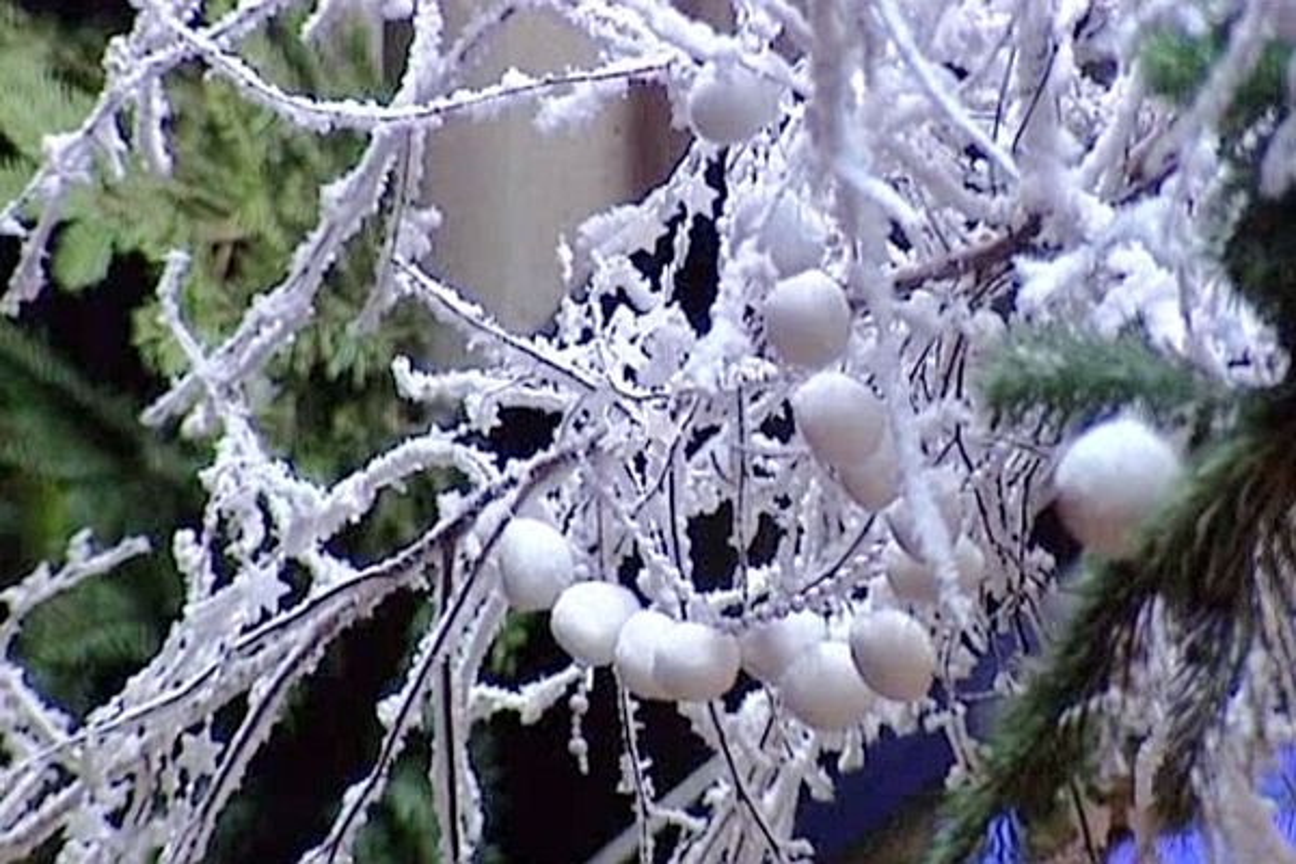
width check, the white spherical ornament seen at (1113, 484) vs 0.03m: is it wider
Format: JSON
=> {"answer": true}
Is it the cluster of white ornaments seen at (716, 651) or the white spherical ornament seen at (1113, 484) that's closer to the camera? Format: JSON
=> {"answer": "white spherical ornament"}
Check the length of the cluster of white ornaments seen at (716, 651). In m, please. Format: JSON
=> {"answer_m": 0.25}
